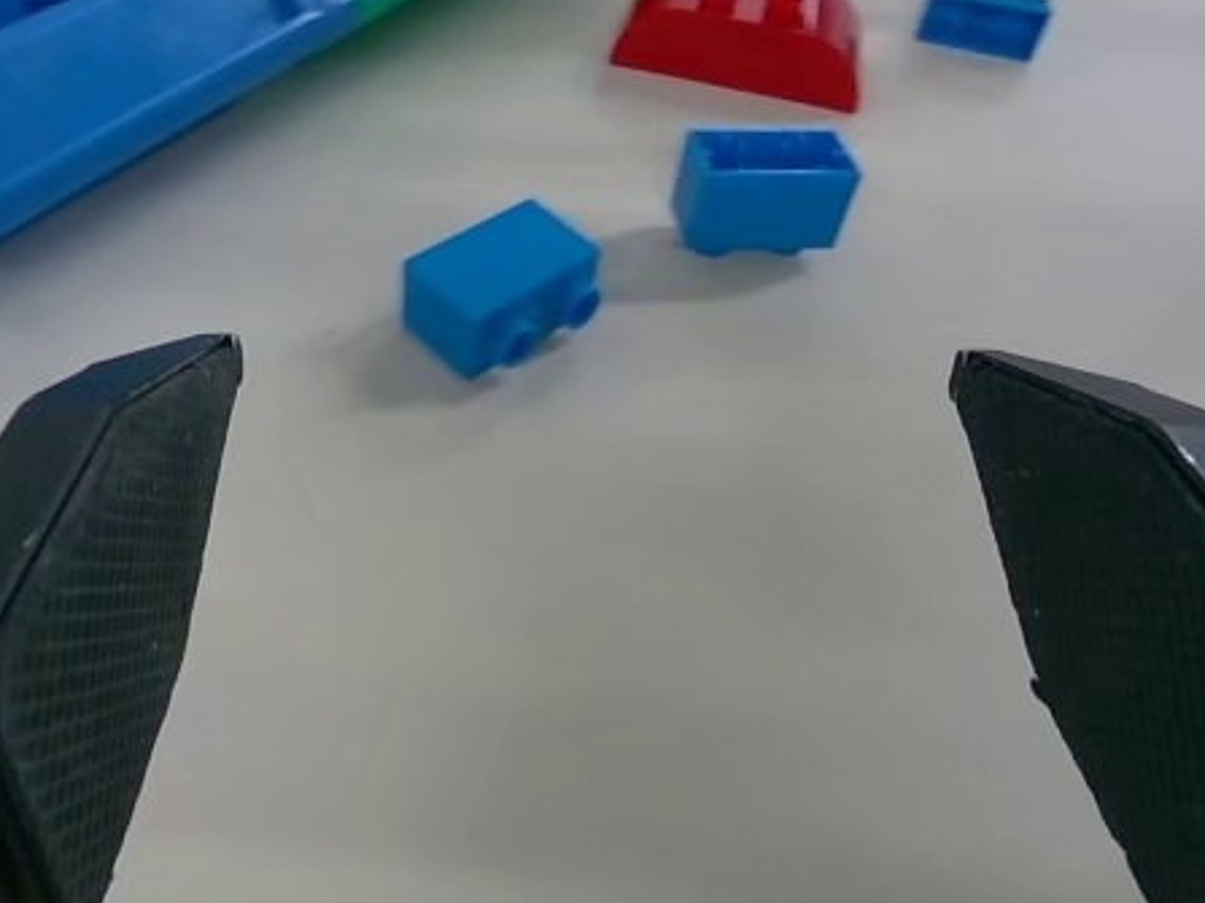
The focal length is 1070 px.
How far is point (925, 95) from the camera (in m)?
0.261
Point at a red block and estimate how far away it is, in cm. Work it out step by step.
Position in the image: (742, 30)
Endpoints: (635, 1), (859, 47)
Size in pixels = √((859 - 635)² + (47 - 1)²) = 229 px
Actual size ≈ 5.5 cm
Depth = focal length × actual size / size in pixels = 1070 × 5.5 / 229 = 25.7 cm
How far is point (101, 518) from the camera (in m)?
0.069
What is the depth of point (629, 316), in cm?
19.5
